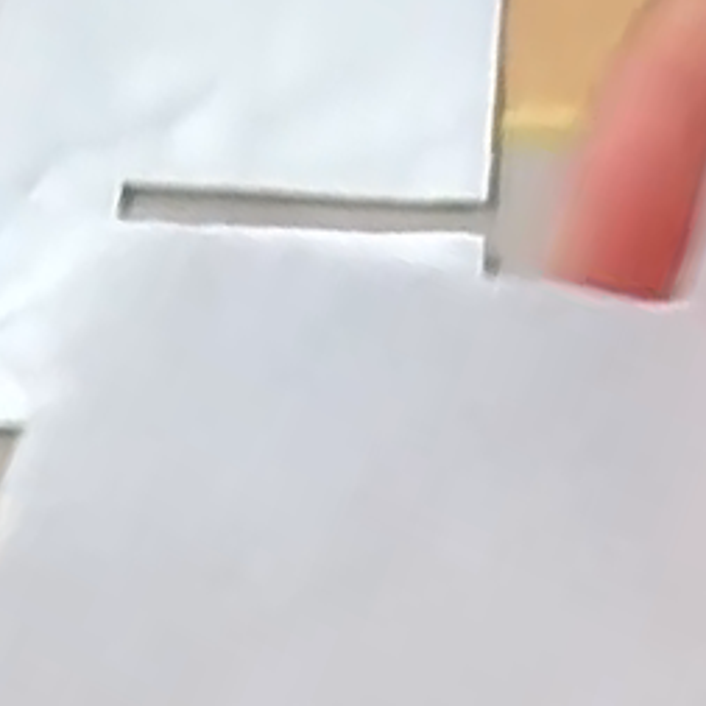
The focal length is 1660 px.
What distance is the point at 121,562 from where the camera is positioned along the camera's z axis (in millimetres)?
115

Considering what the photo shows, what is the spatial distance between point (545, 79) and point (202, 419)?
1.078 feet

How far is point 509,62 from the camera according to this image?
1.432ft

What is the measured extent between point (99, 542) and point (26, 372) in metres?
0.28

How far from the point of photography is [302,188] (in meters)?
0.41

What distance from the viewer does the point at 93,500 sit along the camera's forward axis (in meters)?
0.12

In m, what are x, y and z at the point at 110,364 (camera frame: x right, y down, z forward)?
(-0.018, 0.001, 0.123)

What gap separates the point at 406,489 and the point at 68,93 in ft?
1.09

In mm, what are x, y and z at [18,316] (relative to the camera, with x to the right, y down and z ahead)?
(-80, -9, 394)

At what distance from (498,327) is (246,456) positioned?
0.069 feet

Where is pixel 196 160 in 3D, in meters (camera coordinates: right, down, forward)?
(-0.039, -0.048, 0.416)

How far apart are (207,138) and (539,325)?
0.30 meters

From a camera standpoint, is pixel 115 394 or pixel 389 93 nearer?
pixel 115 394

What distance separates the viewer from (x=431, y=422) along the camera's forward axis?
0.12 m

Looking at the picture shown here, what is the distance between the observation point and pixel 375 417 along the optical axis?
0.12 metres

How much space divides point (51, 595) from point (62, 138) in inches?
12.77

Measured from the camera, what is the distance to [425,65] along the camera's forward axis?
42.6 centimetres

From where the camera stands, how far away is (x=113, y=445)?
0.391 feet

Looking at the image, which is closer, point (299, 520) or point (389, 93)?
point (299, 520)

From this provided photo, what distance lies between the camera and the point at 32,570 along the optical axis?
113 mm

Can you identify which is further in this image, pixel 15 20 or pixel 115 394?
pixel 15 20
